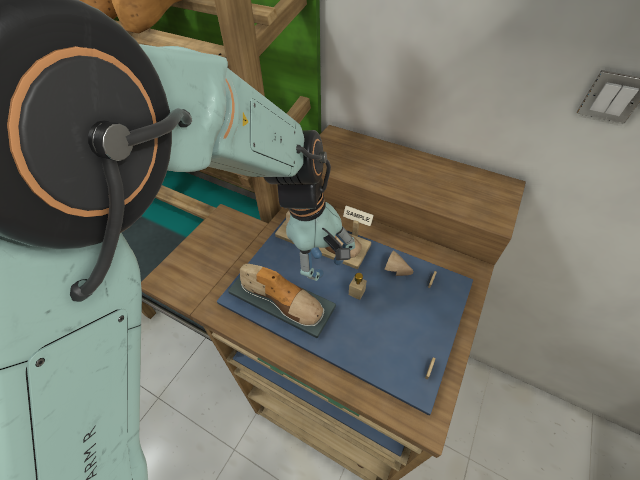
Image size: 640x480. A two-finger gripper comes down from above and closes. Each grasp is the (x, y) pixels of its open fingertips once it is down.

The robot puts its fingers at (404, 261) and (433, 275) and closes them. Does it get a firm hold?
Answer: No

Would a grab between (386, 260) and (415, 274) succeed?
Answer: Yes

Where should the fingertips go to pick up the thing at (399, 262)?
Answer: [[385, 279], [406, 256]]

